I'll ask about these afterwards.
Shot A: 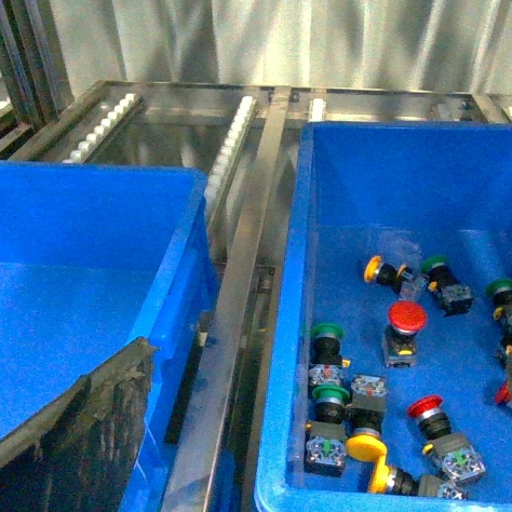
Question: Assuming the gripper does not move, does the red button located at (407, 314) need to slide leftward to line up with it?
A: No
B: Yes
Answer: B

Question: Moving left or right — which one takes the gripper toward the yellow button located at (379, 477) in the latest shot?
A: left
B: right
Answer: B

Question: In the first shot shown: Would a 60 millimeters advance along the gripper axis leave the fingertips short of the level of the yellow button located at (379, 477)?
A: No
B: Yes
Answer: B

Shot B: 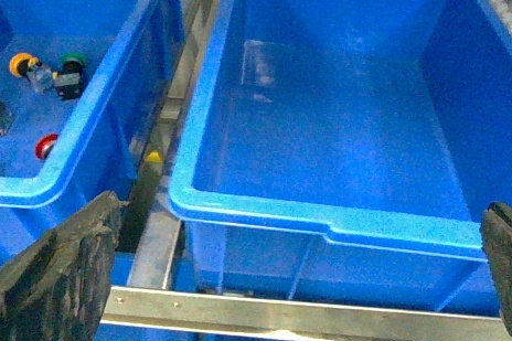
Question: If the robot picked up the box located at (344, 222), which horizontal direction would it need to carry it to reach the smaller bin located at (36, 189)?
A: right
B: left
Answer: B

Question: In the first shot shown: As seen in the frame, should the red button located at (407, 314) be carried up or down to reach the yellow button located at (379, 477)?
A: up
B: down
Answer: B

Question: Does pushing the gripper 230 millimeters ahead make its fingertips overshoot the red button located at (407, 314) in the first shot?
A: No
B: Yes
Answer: A

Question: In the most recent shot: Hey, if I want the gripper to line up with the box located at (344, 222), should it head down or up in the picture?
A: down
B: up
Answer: A

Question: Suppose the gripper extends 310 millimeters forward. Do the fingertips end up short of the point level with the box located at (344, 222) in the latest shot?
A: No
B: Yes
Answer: A

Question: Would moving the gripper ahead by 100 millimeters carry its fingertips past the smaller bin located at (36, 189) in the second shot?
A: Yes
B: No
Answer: B

